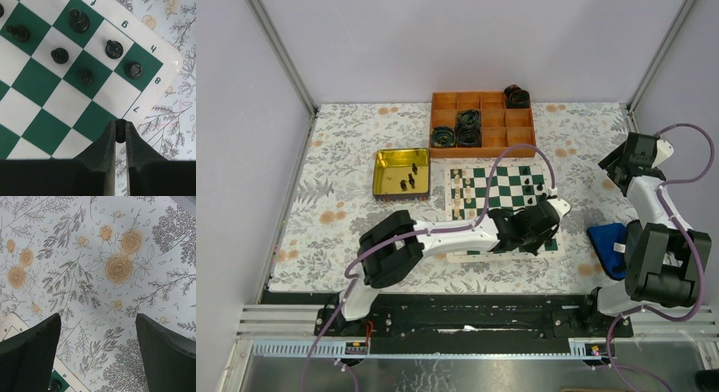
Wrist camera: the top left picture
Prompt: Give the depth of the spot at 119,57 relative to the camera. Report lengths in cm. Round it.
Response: 18 cm.

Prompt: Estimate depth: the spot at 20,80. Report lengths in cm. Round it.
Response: 20 cm.

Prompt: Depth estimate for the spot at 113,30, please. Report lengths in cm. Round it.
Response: 19 cm.

